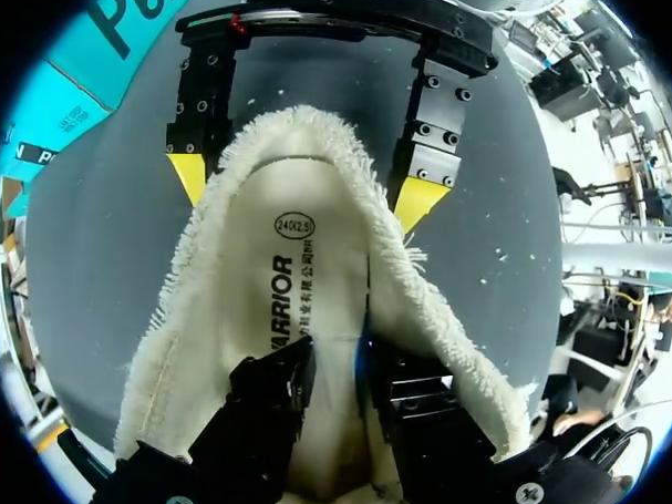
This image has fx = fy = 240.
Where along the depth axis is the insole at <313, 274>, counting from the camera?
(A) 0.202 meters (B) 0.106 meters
(B) 0.106 meters
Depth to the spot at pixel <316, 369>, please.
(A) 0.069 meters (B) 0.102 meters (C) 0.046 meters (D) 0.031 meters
(B) 0.102 meters
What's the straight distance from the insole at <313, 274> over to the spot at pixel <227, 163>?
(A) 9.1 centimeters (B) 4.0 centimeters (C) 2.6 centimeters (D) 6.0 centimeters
(D) 6.0 centimeters
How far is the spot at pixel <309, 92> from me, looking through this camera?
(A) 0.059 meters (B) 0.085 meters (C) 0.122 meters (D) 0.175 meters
(C) 0.122 meters
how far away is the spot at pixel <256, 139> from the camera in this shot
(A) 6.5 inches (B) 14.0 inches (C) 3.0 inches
(C) 3.0 inches
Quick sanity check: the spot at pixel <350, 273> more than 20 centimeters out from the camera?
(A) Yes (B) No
(B) No
